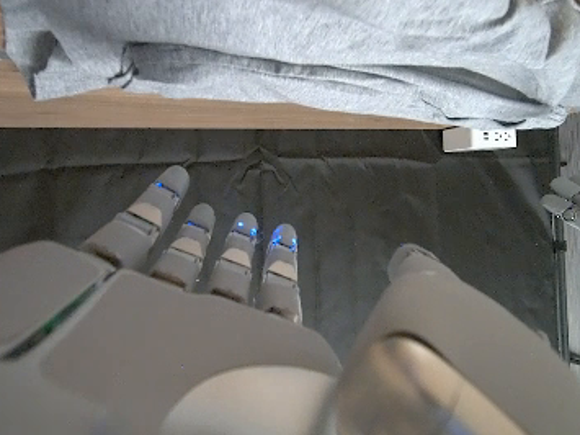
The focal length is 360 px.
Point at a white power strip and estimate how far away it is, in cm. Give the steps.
Pixel: (461, 139)
Endpoints: (443, 139), (515, 139)
Apparent size = 515 - 443 = 72 px
Actual size ≈ 15.4 cm
Distance from the camera = focal length × actual size / apparent size = 360 × 15.4 / 72 = 77.0 cm
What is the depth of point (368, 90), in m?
0.28
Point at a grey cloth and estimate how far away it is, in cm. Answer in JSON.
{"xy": [203, 8], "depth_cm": 16.7}
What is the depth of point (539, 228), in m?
0.88
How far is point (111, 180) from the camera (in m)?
0.50
